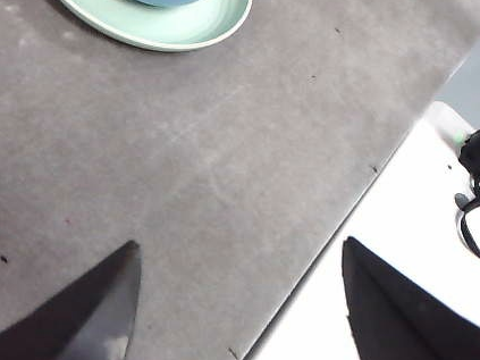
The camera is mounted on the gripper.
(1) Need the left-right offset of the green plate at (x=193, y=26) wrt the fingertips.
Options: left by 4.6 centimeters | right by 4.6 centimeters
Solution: left by 4.6 centimeters
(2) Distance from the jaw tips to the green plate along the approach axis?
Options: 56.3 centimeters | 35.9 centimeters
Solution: 35.9 centimeters
